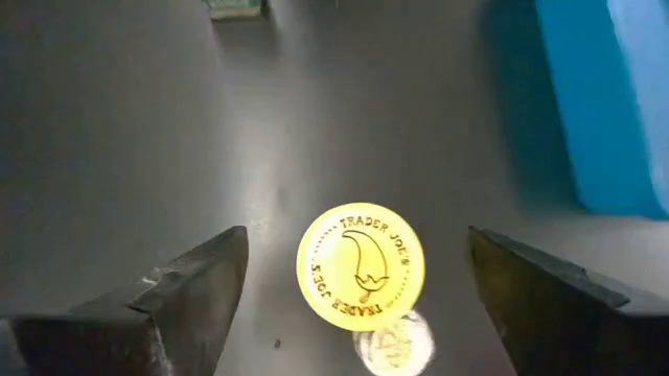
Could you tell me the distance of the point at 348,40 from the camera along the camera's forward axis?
255mm

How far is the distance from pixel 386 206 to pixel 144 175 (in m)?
0.171

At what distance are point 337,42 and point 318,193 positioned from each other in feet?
0.375

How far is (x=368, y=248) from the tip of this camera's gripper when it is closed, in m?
0.019

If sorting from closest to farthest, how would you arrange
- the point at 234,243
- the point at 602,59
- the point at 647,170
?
the point at 234,243 < the point at 647,170 < the point at 602,59

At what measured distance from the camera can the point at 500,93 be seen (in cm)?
24.9

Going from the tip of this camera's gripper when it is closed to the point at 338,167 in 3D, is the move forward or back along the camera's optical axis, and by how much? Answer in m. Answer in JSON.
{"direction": "forward", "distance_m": 0.132}

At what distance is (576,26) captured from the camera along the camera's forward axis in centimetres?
22.2

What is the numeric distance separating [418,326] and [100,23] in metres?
0.304

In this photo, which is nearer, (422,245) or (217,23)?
(422,245)

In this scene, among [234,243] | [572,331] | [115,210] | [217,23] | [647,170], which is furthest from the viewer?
[217,23]

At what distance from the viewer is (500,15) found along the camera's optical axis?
25.8 cm

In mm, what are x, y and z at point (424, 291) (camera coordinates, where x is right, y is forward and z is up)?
(61, 229, -70)

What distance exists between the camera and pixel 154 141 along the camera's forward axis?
0.243 meters

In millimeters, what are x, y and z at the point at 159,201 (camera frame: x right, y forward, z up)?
(-121, 237, -10)

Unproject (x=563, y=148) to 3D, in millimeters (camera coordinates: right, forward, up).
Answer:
(166, 243, 28)

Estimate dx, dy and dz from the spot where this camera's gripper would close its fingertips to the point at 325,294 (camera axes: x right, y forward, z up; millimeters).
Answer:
(-13, 15, -20)

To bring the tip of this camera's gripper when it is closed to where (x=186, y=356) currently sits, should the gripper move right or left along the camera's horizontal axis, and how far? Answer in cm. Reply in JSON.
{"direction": "left", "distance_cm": 4.1}

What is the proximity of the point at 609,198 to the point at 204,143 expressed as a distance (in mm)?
271

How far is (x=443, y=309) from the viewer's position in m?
0.228

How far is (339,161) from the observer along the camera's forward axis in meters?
0.242

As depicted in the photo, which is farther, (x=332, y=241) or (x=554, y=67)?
(x=554, y=67)

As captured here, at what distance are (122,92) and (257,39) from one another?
0.106 meters

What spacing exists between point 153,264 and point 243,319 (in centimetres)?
7.2

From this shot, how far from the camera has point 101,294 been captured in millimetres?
228

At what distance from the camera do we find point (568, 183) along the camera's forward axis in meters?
0.240

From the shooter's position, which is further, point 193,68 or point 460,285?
point 193,68
